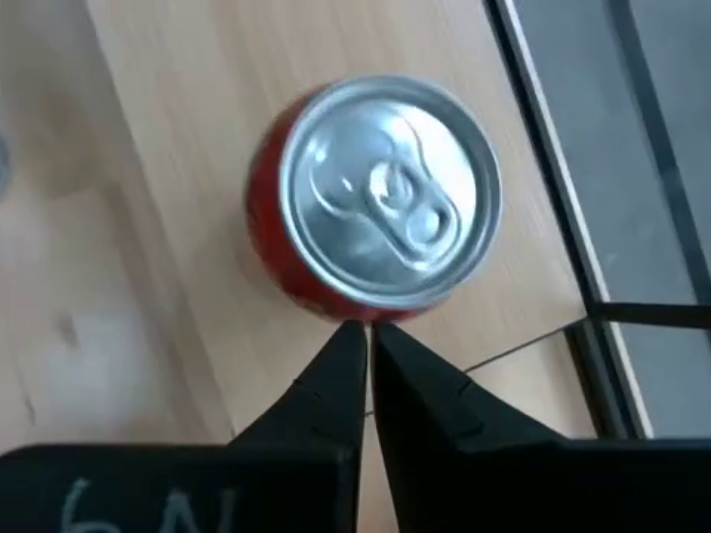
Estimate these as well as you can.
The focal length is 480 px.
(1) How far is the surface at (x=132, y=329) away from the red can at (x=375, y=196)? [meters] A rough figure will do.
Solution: 0.19
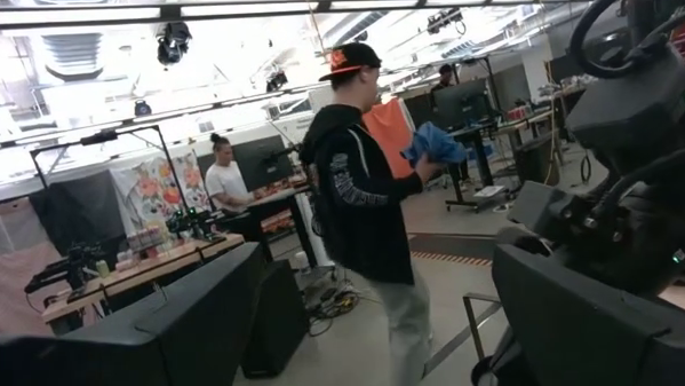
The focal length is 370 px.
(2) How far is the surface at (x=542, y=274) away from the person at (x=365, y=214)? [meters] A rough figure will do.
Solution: 1.10
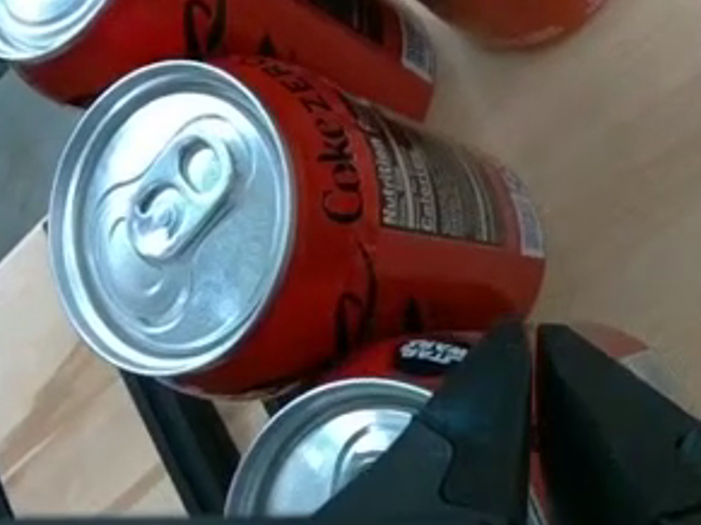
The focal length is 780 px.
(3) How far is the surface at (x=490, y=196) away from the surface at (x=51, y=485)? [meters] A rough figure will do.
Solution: 0.29
